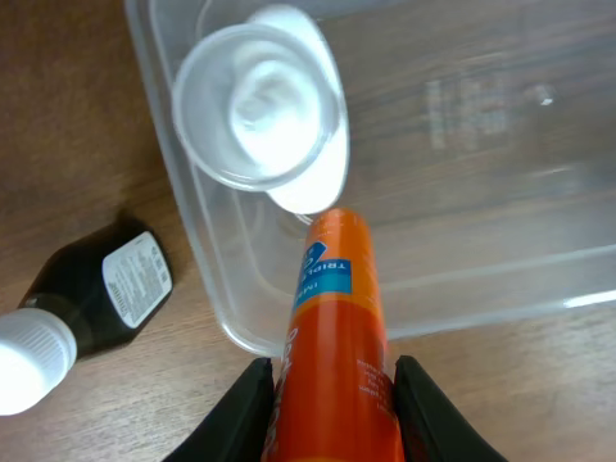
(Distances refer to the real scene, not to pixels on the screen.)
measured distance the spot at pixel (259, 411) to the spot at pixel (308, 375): 1.2 centimeters
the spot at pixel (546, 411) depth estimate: 25.8 centimeters
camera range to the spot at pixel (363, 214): 23.2 centimeters
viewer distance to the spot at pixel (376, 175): 22.5 centimeters
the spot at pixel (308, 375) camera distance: 8.3 centimeters
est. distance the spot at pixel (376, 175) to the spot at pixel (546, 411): 19.2 centimeters
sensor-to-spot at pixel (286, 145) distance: 12.0 centimeters
